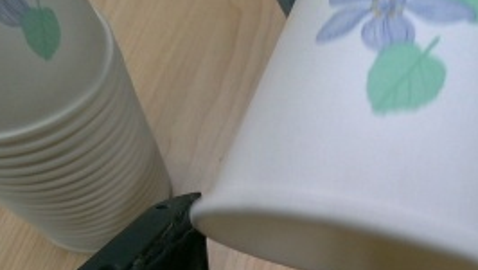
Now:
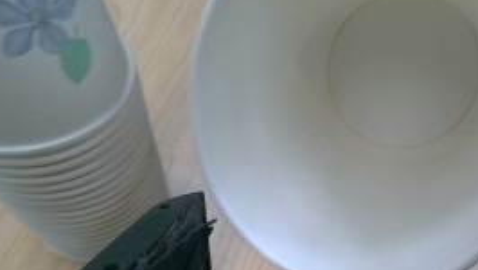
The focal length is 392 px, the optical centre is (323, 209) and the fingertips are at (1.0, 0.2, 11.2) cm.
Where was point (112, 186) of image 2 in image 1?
[104, 172]
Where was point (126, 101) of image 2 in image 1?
[107, 78]
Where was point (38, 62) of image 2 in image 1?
out of view
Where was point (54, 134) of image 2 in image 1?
[31, 118]
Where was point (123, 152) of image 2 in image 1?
[111, 134]
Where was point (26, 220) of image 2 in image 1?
[21, 214]
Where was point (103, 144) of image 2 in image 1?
[86, 127]
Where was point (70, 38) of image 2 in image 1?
[32, 8]
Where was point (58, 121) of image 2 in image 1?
[33, 103]
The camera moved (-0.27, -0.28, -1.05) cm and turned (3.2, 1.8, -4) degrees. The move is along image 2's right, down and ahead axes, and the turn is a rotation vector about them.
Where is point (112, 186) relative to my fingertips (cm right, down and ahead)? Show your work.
In image 1: (104, 172)
Lens distortion: small
Without the rotation = (104, 172) rotated by (-3.2, -1.8, 4) degrees = (91, 178)
Parallax in x = 91 - 112 = -21 px
Pixels from centre = 91 - 323 = -232 px
Depth = (focal length * move right - pixels from centre * move ahead) / parallax = (392 * (-0.27) - (-232) * (-1.05)) / (-21) = (-105.84 - 243.6) / (-21) = -349.44 / (-21) = 16.6 cm
Right of the camera = (x - centre x) * depth / focal length = (112 - 323) * 16.6 / 392 = -8.9 cm
Down from the camera = (y - centre y) * depth / focal length = (186 - 209) * 16.6 / 392 = -1.0 cm
Offset = (right, down, depth) - fingertips = (-8.9, -1.0, 16.6) - (1.0, 0.2, 11.2) = (-9.9, -1.2, 5.4) cm
Between the fingers? no
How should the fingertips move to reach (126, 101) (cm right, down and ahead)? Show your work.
In image 1: (107, 78)
Lens distortion: small
Without the rotation = (107, 78) rotated by (-3.2, -1.8, 4) degrees = (104, 85)
Parallax in x = 104 - 126 = -22 px
Pixels from centre = 104 - 323 = -219 px
Depth = (focal length * move right - pixels from centre * move ahead) / parallax = (392 * (-0.27) - (-219) * (-1.05)) / (-22) = (-105.84 - 229.95) / (-22) = -335.79 / (-22) = 15.3 cm
Right of the camera = (x - centre x) * depth / focal length = (126 - 323) * 15.3 / 392 = -7.7 cm
Down from the camera = (y - centre y) * depth / focal length = (101 - 209) * 15.3 / 392 = -4.2 cm
Offset = (right, down, depth) - fingertips = (-7.7, -4.2, 15.3) - (1.0, 0.2, 11.2) = (-8.7, -4.4, 4.1) cm
Between the fingers? no
